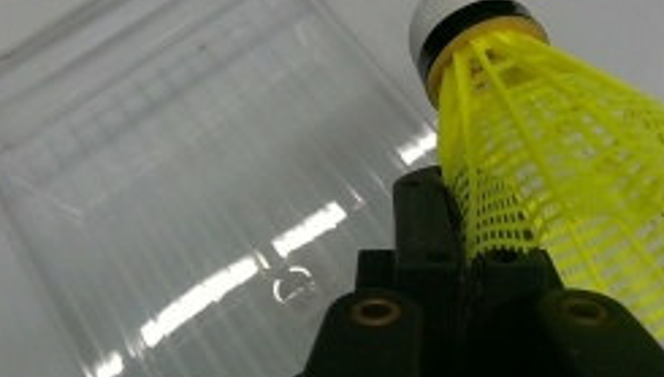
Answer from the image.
distance from camera to the point at <592, 117> (centimetres)	9
the shuttlecock at <613, 199> or the point at <229, 169> farther away	point at <229, 169>
distant one of the point at <413, 69>, the point at <581, 334>	point at <413, 69>
the point at <378, 294> distance from viewpoint (centimetres)	8
range to the point at <285, 120> (centimetres)	24
measured distance the point at <353, 155> to the shuttlecock at <613, 199> (centimetres)	15
the point at <353, 155> camera range (centimetres)	23
